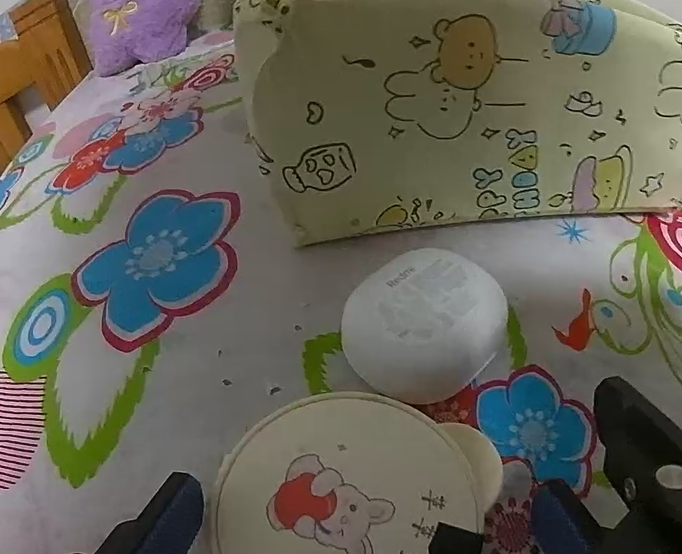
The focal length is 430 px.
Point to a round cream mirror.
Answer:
(351, 526)

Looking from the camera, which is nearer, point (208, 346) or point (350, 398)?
point (350, 398)

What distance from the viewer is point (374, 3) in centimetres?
9.4

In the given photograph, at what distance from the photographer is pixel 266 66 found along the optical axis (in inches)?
4.14

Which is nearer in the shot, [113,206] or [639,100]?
[639,100]

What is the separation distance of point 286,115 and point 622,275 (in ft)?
0.466

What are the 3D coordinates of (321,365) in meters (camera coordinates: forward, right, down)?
(0.135, -0.006, 0.029)

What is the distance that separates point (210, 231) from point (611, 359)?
0.170 m

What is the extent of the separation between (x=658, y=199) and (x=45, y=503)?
11.26 inches

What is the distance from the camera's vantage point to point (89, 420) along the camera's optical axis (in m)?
0.129

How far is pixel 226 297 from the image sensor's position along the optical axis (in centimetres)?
15.8

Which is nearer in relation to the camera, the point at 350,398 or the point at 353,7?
the point at 353,7

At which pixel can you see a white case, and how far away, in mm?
(424, 318), 122 mm

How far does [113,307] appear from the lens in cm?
16.3

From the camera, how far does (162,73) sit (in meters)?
0.361

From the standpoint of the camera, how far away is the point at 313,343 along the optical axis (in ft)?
0.462

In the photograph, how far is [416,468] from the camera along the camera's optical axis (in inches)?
3.96

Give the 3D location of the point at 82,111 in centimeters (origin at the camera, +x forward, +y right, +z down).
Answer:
(33.8, -24.8, -17.3)

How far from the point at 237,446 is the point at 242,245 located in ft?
0.292
